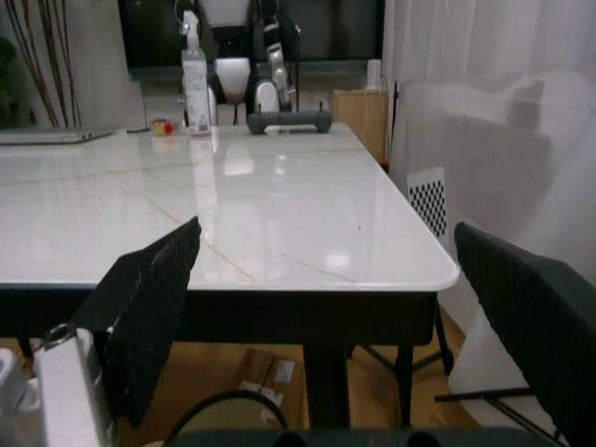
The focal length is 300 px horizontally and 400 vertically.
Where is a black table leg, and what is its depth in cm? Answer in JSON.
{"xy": [326, 370], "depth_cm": 30.4}
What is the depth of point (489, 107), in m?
1.102
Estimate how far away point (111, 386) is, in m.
0.072
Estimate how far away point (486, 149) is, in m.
1.123
